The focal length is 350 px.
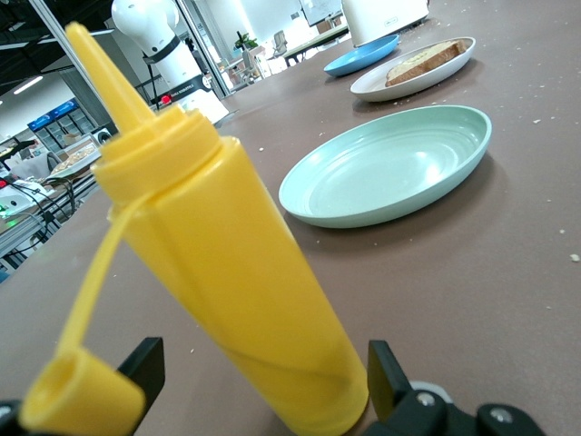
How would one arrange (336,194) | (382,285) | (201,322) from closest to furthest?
(201,322) → (382,285) → (336,194)

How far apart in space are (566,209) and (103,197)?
3.016 feet

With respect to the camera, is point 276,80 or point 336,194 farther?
point 276,80

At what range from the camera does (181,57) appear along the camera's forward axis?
1005 millimetres

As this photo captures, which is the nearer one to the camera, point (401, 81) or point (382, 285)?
point (382, 285)

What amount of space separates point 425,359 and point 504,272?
69mm

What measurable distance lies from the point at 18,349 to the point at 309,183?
357 millimetres

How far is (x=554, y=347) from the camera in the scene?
0.492 ft

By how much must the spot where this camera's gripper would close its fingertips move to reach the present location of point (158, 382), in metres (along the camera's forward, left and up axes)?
(-0.021, 0.044, -0.007)

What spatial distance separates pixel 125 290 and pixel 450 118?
385mm

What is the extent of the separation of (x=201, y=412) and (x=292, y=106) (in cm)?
72.4

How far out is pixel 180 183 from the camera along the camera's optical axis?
91mm

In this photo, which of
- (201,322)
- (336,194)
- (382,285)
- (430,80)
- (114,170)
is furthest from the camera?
(430,80)

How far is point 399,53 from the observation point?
0.81 meters

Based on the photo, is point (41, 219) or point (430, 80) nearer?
point (430, 80)

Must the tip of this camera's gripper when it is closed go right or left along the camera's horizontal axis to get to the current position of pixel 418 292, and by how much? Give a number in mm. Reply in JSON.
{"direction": "right", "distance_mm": 85}

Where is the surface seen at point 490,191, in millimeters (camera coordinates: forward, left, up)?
(255, -145, 21)

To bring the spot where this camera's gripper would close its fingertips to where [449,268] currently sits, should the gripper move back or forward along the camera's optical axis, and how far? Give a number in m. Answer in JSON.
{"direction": "forward", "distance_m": 0.048}

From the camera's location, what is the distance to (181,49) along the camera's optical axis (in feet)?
3.30

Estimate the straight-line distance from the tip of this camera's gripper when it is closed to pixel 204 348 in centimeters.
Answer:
10.2

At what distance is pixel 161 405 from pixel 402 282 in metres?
0.17

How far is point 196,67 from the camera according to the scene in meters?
1.05

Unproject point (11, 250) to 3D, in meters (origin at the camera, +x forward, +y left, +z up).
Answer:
(1.276, 1.032, -0.113)

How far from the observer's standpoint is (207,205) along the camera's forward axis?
0.09m

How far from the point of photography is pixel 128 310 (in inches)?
13.42

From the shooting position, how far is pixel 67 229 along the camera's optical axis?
75.2 centimetres

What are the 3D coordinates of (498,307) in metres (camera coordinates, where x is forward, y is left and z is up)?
(0.176, -0.104, -0.044)
